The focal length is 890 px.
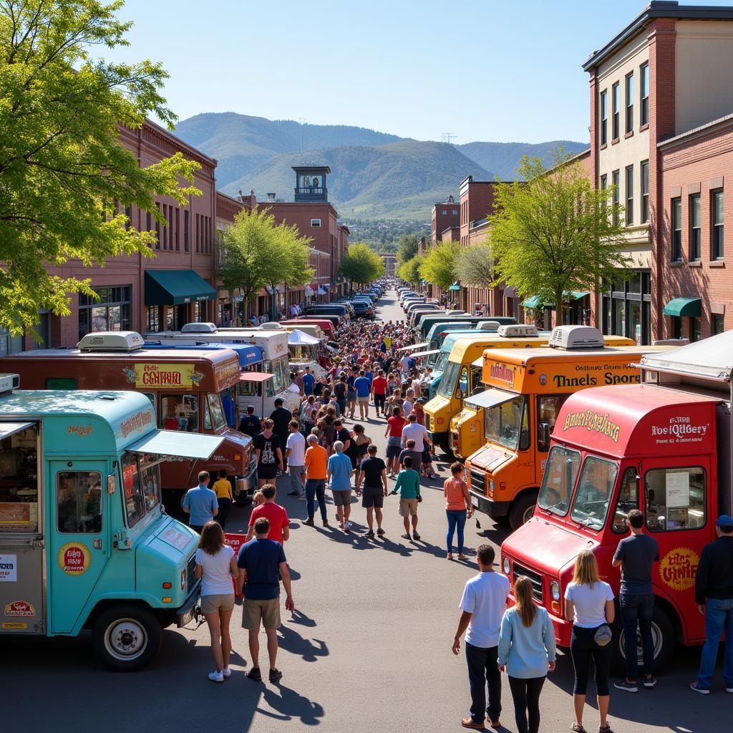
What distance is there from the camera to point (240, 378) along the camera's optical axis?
19.8 metres

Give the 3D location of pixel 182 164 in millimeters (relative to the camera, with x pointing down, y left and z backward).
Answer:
(-3743, 3412, -16422)

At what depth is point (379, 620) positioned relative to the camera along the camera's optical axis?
10812mm

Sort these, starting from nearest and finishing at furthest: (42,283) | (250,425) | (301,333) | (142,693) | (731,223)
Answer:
(142,693) → (42,283) → (250,425) → (731,223) → (301,333)

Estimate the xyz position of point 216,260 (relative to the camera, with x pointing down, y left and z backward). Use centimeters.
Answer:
(-576, 812, -4806)

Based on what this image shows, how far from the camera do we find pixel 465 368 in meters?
20.9

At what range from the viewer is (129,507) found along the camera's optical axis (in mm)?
9539

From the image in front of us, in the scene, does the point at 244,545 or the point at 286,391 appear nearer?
the point at 244,545

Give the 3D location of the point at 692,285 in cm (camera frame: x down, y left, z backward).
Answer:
(-247, -992, -2698)

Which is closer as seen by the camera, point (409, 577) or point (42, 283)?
point (409, 577)

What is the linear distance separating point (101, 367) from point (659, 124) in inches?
852

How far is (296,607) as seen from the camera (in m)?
11.4

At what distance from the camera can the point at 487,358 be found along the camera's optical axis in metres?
16.5

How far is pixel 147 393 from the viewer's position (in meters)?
16.6

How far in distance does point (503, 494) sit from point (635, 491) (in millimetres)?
5170

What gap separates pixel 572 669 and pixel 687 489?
2.29 meters

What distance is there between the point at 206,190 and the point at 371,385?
66.7ft

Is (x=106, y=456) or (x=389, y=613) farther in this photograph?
(x=389, y=613)

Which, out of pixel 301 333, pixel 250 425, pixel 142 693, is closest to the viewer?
pixel 142 693

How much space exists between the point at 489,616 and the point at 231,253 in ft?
136

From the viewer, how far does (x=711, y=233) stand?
25.6 m

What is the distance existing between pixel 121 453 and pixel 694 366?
6.35 metres

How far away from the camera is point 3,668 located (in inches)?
371
